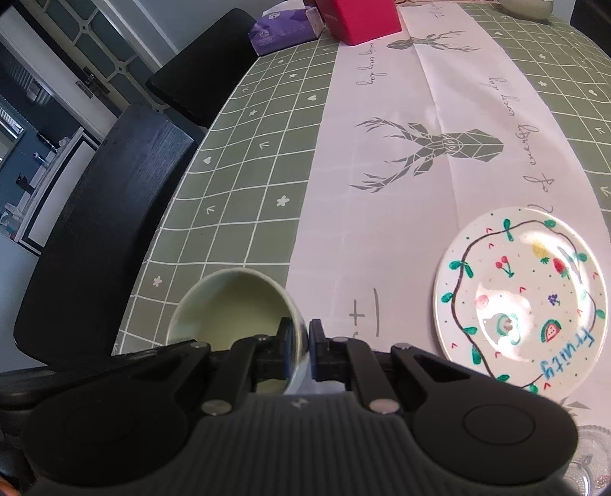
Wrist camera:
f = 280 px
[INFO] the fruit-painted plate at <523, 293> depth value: 6.0 inches
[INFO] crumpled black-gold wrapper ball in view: no
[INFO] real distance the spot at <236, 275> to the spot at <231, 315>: 1.2 inches
